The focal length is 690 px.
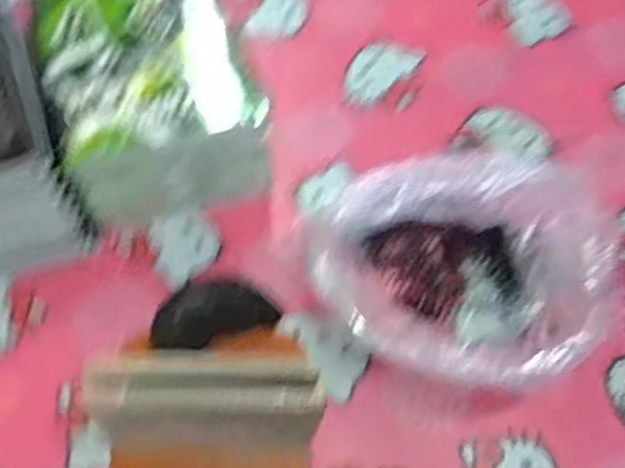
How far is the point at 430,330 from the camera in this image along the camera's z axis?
544 millimetres

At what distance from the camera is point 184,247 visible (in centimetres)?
58.8

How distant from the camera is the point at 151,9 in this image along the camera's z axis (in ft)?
1.865

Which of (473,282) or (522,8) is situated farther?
(522,8)

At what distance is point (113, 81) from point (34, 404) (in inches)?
10.24

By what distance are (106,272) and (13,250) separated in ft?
0.255

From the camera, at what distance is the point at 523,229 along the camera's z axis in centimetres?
53.4

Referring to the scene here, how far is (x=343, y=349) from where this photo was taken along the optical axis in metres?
0.540

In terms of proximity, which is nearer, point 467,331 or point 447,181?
point 447,181

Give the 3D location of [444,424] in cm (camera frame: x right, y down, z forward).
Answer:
(9.9, 14.6, 53.0)

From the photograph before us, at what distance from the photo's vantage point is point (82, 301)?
0.557 m

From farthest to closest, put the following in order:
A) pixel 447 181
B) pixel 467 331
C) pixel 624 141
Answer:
pixel 624 141, pixel 467 331, pixel 447 181

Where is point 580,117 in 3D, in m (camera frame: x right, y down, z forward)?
(0.260, -0.112, 0.725)

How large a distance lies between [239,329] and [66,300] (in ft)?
0.486

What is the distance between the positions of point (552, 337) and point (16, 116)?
432 mm

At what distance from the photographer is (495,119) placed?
26.41 inches

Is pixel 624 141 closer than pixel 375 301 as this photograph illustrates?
No

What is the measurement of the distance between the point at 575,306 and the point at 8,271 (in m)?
0.443

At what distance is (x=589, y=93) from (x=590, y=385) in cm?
29.9

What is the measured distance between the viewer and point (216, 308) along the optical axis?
0.546 meters

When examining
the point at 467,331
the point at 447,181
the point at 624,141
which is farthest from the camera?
the point at 624,141

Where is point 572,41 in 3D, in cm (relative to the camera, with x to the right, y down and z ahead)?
(25.0, -18.6, 72.6)

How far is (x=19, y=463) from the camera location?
0.483 m
